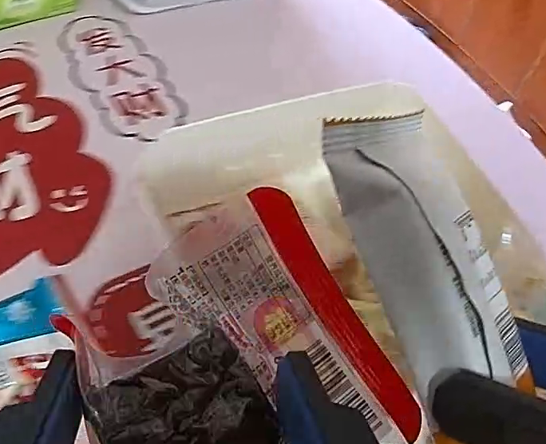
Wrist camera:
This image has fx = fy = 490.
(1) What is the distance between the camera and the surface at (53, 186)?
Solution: I'd estimate 36.5 cm.
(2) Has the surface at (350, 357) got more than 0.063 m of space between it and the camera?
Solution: yes
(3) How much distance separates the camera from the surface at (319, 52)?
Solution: It's about 54.0 cm away.
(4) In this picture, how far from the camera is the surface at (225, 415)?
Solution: 9.9 cm from the camera.
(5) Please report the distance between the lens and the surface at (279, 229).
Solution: It's 12.8 cm away.
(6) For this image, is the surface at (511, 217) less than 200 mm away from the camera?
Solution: no
